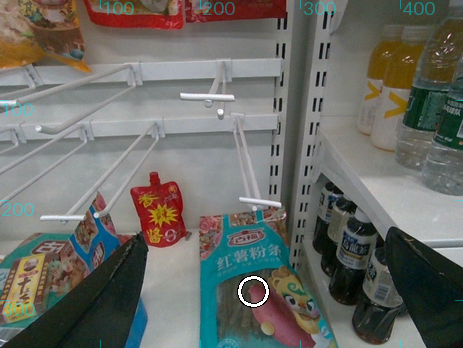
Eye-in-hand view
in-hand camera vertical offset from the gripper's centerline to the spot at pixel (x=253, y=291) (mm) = down: 325
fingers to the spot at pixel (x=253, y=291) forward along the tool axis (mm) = 241
